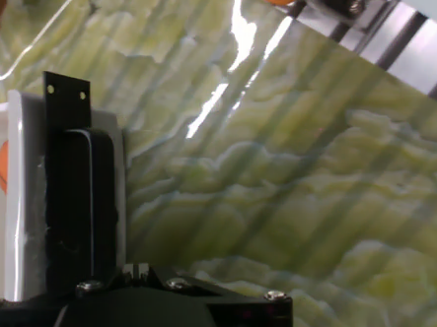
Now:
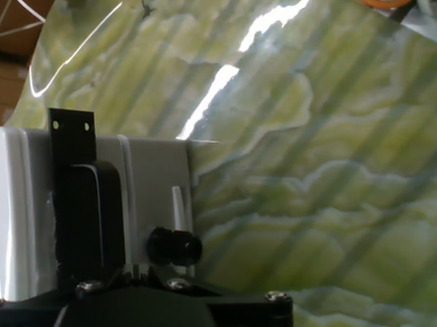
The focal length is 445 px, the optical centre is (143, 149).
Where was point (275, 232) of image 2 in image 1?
[192, 208]
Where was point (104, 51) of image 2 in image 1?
[56, 45]
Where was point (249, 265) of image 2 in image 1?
[170, 239]
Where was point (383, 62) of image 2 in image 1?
[281, 53]
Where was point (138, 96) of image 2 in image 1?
hidden
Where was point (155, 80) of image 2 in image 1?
[98, 71]
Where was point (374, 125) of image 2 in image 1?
[273, 110]
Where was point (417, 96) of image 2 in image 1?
[308, 82]
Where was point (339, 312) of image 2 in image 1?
[242, 279]
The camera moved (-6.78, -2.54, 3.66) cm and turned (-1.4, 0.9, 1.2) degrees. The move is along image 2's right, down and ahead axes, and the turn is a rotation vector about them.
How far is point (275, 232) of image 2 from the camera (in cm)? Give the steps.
In image 1: (192, 208)
Lens distortion: small
With the camera's turn undone = (192, 208) rotated by (1.4, -0.9, -1.2) degrees = (186, 196)
Disparity in x = 186 − 275 = -89 px
Pixels from centre = 186 − 143 = 43 px
Depth = (focal length × move right − pixels from centre × move ahead) ÷ disparity = (445 × (-6.78) − 43 × 3.66) ÷ (-89) = (-3017.1 − 157.38) ÷ (-89) = -3174.48 ÷ (-89) = 35.7 cm
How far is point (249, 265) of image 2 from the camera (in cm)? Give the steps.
In image 1: (170, 239)
Lens distortion: small
With the camera's turn undone = (170, 239) rotated by (1.4, -0.9, -1.2) degrees = (165, 227)
Disparity in x = 165 − 249 = -84 px
Pixels from centre = 165 − 143 = 22 px
Depth = (focal length × move right − pixels from centre × move ahead) ÷ disparity = (445 × (-6.78) − 22 × 3.66) ÷ (-84) = (-3017.1 − 80.52) ÷ (-84) = -3097.62 ÷ (-84) = 36.9 cm
